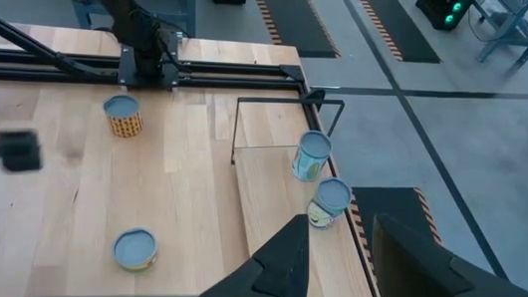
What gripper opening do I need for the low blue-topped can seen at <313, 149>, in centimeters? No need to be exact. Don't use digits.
Six centimetres
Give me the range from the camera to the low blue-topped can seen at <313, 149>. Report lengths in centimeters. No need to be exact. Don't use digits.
Sixty-one centimetres
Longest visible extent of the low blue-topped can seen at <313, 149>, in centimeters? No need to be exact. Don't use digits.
Ten centimetres
